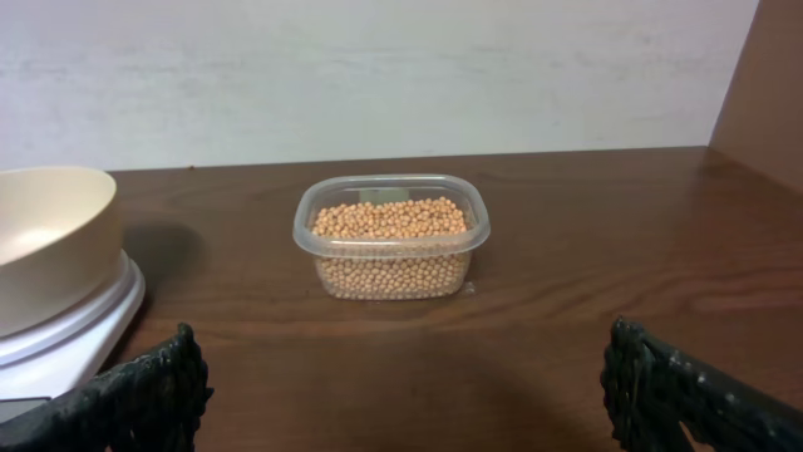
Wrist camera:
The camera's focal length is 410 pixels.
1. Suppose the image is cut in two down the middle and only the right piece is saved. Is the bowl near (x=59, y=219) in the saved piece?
no
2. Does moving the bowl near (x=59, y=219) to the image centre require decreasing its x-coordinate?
no
